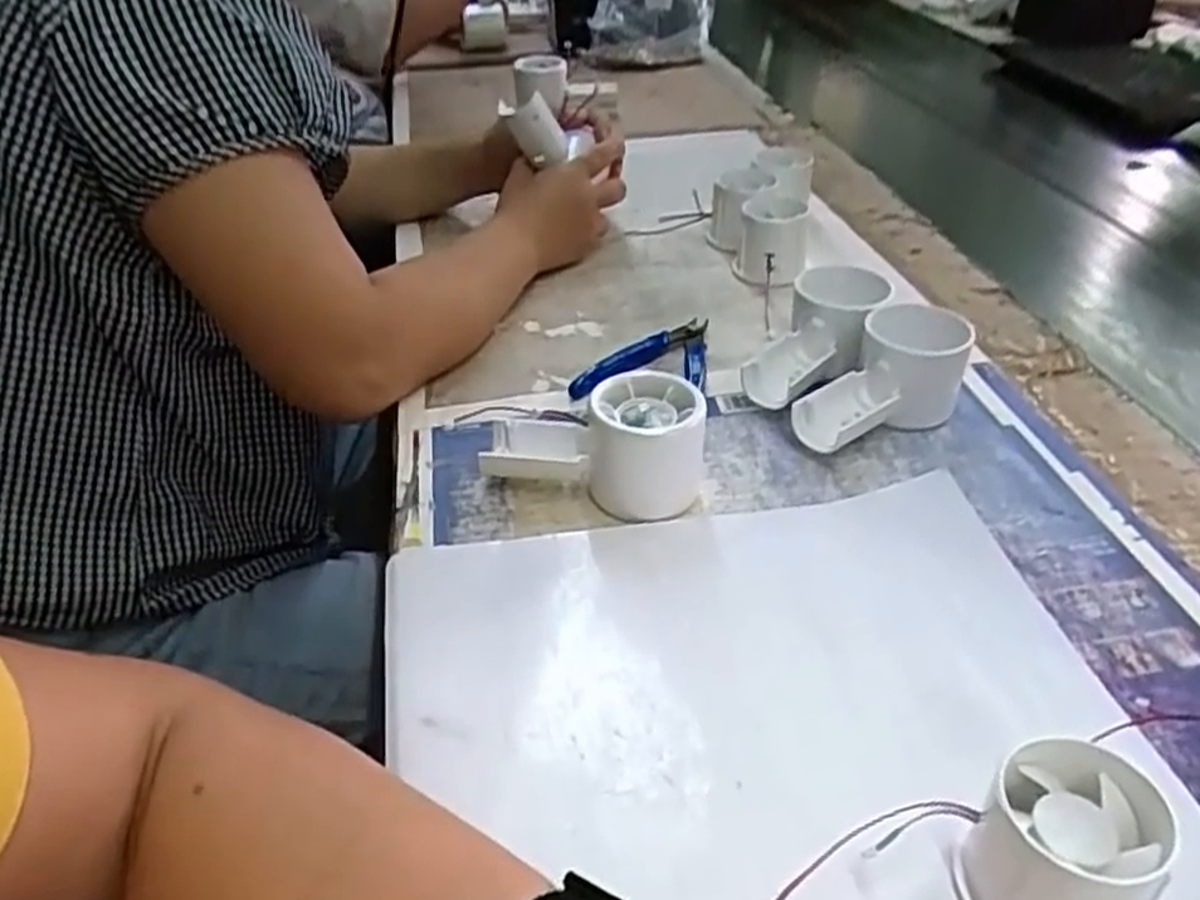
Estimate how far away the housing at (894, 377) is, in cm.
50.3
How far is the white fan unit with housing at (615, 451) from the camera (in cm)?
46.7
